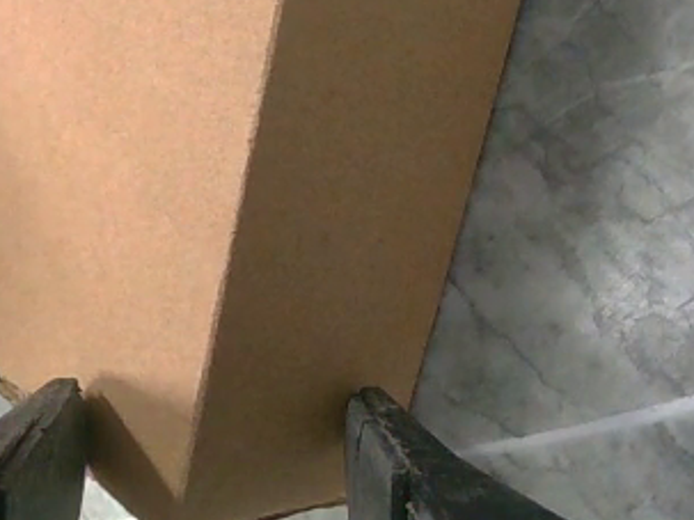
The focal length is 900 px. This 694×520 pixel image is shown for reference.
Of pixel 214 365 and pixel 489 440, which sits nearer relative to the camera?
pixel 214 365

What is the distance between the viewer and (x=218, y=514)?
134mm

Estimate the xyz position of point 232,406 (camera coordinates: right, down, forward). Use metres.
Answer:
(-0.017, 0.021, 0.130)

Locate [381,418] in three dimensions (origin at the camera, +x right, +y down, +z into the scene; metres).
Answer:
(0.005, 0.022, 0.126)

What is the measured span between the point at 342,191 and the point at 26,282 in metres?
0.06

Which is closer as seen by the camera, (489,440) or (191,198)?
(191,198)

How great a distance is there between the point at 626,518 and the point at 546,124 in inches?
2.43

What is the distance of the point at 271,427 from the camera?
13.6 cm

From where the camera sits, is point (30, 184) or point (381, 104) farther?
point (30, 184)

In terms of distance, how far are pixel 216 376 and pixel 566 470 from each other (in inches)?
2.29

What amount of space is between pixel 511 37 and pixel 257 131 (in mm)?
55

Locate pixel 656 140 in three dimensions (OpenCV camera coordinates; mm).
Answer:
(44, -17, 136)

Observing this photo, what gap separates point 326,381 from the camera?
0.466 feet

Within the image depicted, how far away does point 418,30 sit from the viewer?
13.2 centimetres

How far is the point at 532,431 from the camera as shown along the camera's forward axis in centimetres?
14.9

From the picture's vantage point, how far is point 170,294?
130 millimetres

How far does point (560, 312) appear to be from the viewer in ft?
0.48

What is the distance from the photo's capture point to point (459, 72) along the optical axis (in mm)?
142

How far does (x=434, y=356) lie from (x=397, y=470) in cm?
5.9

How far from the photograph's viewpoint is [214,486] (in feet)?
0.43

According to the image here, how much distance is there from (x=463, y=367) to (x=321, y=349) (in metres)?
0.03
